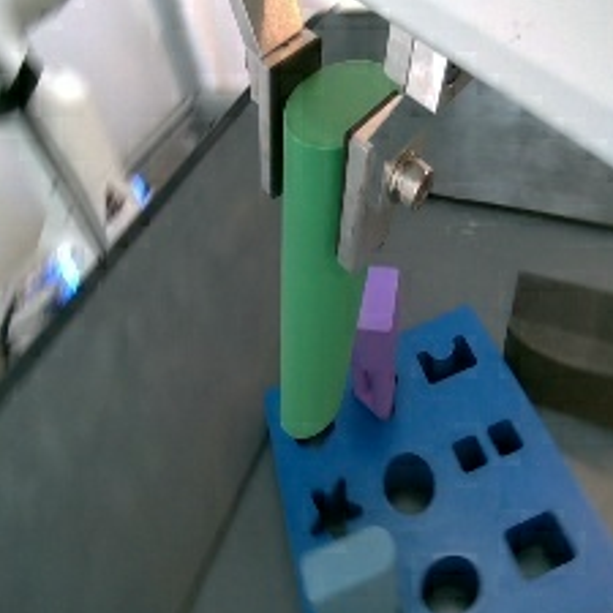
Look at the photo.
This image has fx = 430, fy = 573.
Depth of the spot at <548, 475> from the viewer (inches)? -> 13.8 inches
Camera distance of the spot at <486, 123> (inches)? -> 23.6 inches
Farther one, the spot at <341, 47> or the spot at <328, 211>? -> the spot at <341, 47>
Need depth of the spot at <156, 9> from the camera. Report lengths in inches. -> 36.0 inches
